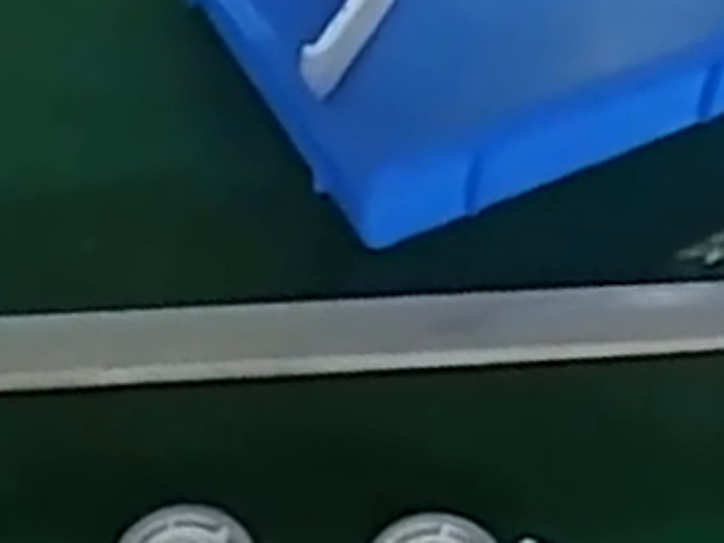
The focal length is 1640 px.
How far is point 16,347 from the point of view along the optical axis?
0.815 m

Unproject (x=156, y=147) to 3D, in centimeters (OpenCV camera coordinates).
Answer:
(-11.5, -6.9, 91.8)

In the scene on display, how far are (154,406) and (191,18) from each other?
25.1cm

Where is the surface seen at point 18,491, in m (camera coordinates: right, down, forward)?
(-0.171, 0.109, 0.813)

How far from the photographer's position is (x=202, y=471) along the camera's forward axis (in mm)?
839

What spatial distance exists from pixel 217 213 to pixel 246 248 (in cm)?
2.6

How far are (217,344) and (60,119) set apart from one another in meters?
0.175

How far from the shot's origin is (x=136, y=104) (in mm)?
926

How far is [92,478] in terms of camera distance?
82.1 cm

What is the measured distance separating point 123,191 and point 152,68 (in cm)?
7.8

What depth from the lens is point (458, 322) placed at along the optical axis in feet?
2.684

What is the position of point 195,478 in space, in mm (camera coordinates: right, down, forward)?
(-85, 106, 839)

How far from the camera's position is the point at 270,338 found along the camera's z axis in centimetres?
83.1

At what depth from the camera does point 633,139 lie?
0.855 metres

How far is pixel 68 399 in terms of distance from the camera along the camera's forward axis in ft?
2.691

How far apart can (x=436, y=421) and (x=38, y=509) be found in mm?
209

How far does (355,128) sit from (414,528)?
0.839ft

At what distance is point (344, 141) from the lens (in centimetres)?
84.4
